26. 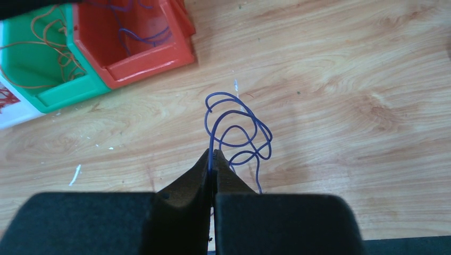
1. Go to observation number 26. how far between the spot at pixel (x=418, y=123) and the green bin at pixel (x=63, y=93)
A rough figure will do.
approximately 16 inches
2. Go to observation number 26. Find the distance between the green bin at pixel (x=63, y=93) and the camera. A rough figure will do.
approximately 12 inches
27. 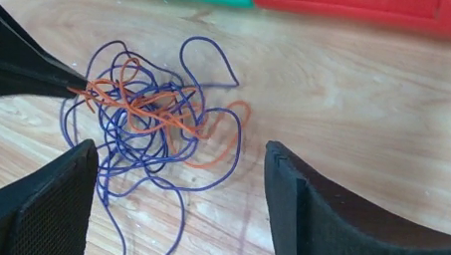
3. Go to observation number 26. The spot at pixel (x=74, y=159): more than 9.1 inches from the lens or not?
yes
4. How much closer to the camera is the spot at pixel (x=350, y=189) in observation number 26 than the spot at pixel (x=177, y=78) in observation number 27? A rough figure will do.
4 inches
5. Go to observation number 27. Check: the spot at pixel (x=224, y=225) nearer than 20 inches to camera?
yes
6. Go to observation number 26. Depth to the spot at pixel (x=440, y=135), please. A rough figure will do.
approximately 8 inches
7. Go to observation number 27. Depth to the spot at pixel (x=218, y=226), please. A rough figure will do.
approximately 11 inches
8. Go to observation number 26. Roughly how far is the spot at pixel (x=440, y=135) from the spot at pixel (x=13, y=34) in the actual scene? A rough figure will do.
approximately 20 inches
